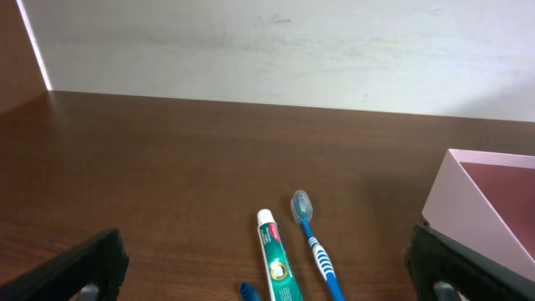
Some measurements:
Prompt: Seen in this image, does the gripper lie right or left of the toothbrush at pixel 301,206?
Response: Left

Prompt: where is the white cap at pixel 265,218 relative to the toothbrush at pixel 301,206 in camera left/right, up/down, forward/back terms?
Response: Left by 4.0 cm / down by 0.8 cm / back by 2.0 cm

